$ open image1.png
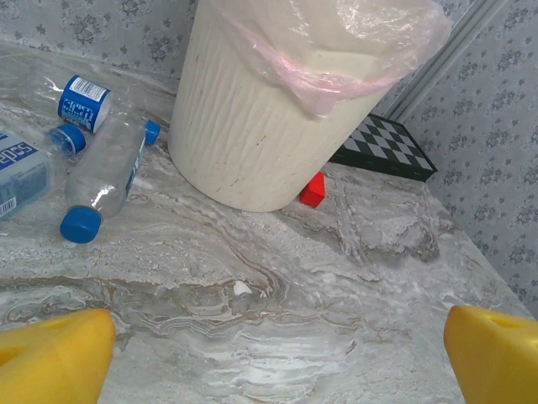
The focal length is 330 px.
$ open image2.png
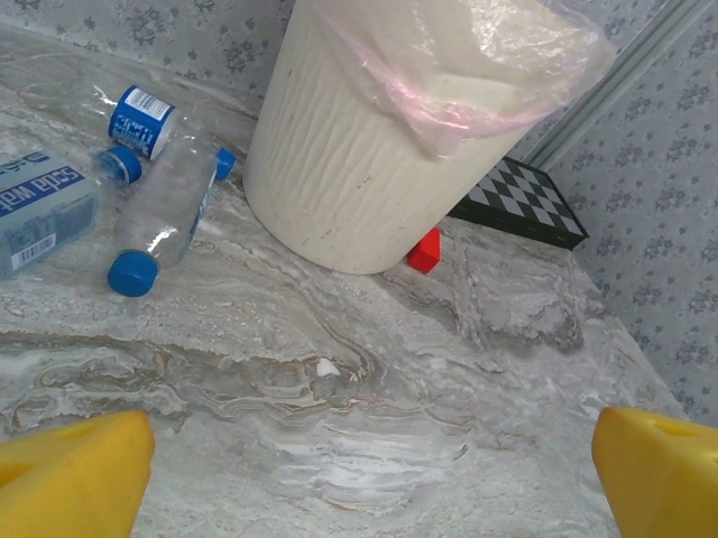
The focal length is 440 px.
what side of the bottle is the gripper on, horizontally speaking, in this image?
Right
